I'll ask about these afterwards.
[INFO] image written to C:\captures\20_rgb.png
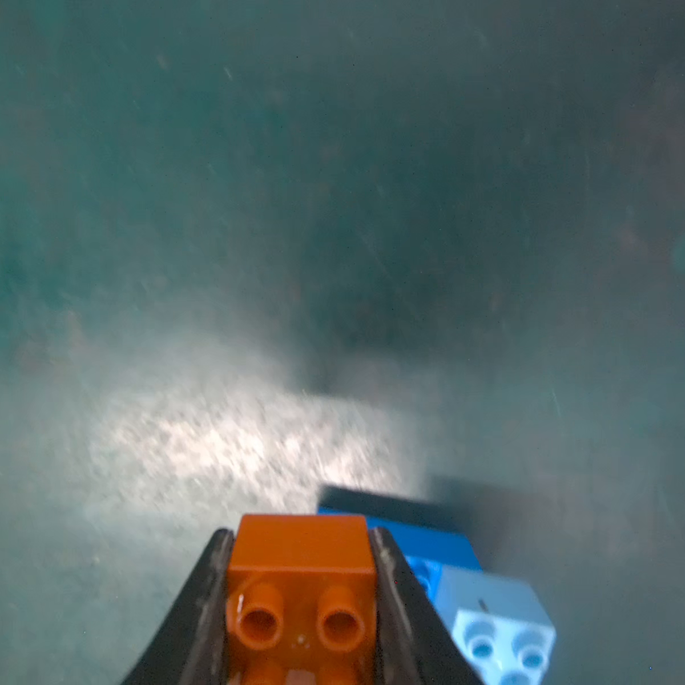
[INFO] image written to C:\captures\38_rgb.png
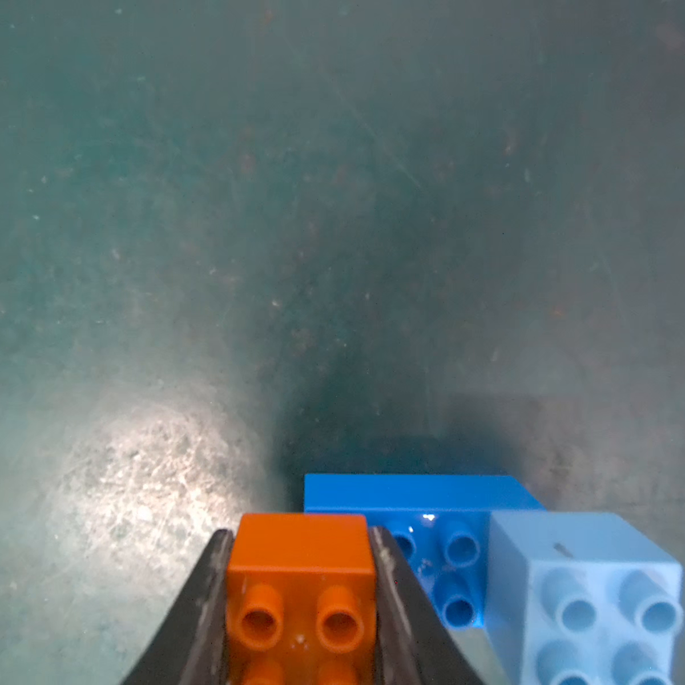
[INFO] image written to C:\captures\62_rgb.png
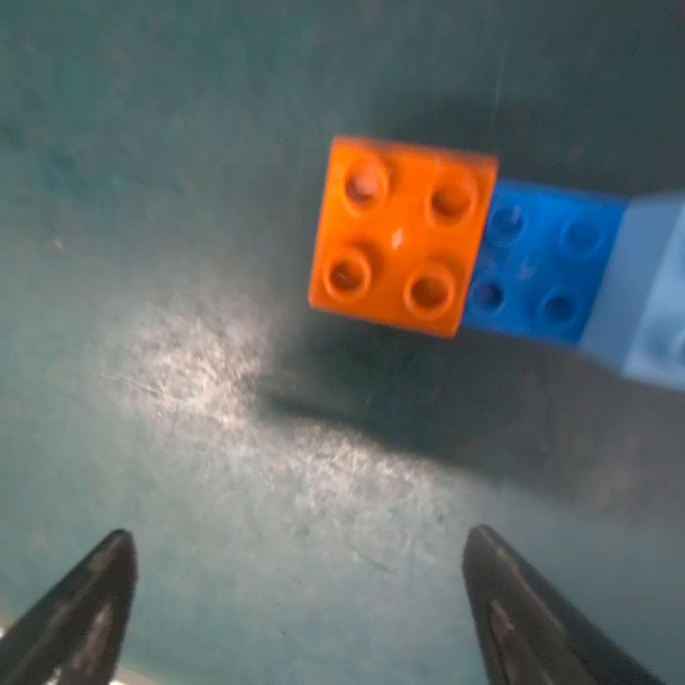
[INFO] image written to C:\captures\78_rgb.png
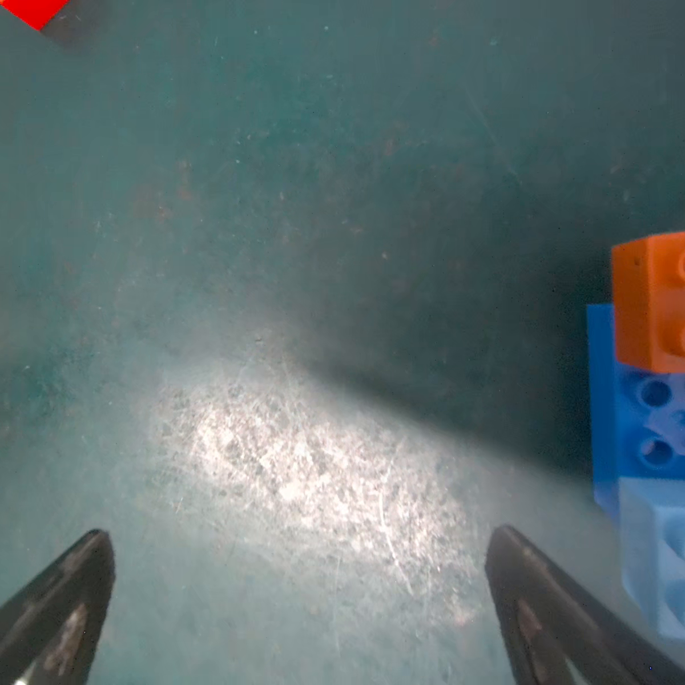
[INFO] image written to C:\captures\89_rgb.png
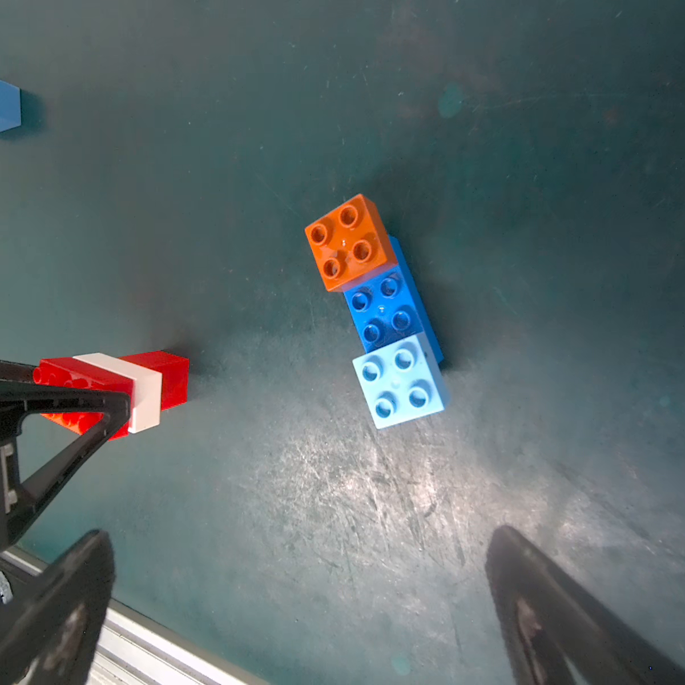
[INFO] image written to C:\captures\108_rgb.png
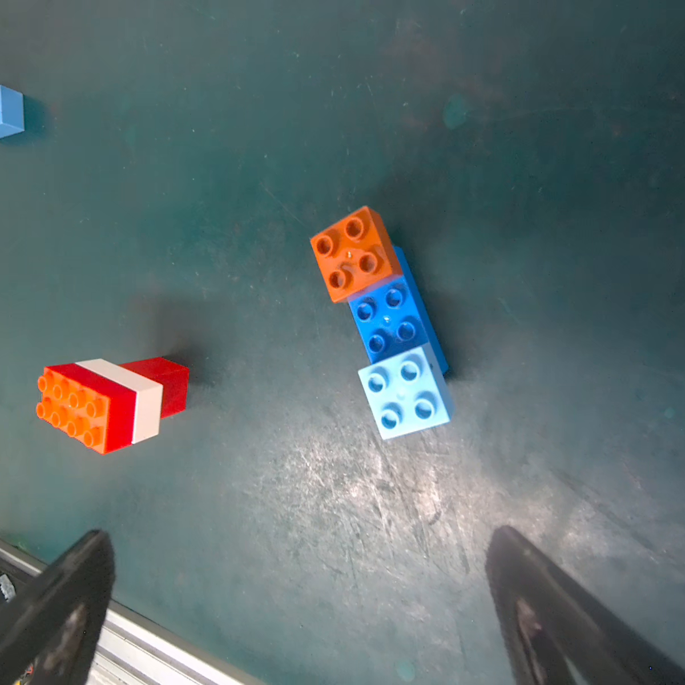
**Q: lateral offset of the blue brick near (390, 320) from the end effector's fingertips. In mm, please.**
51 right

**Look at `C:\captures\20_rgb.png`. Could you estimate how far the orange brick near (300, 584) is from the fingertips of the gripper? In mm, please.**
23

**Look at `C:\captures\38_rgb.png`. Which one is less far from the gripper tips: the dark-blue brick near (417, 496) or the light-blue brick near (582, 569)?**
dark-blue brick

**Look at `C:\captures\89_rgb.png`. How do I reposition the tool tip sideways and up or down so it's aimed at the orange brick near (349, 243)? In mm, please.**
28 right, 45 up

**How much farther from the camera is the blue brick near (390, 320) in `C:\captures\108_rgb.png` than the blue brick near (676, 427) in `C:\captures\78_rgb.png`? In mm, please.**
82

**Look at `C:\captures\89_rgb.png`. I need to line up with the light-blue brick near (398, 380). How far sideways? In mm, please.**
49 right

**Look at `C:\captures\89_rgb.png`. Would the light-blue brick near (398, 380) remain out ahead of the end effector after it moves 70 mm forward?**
yes

